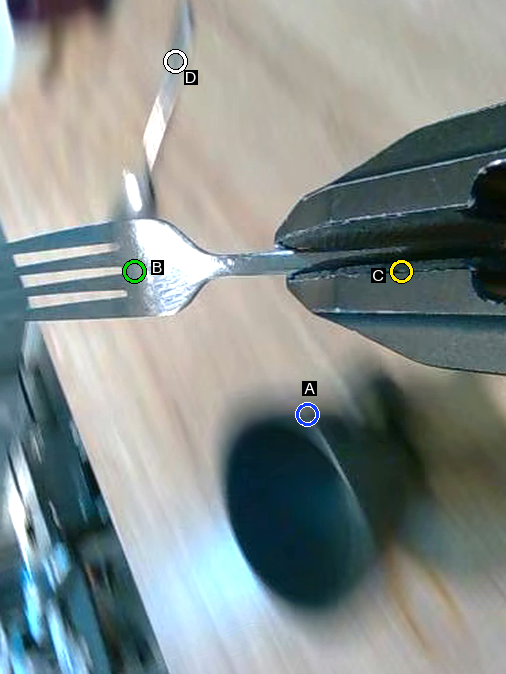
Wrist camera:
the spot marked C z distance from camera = 0.07 m
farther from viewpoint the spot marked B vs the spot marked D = the spot marked D
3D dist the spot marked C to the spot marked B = 0.08 m
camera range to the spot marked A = 0.22 m
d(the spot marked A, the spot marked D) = 0.26 m
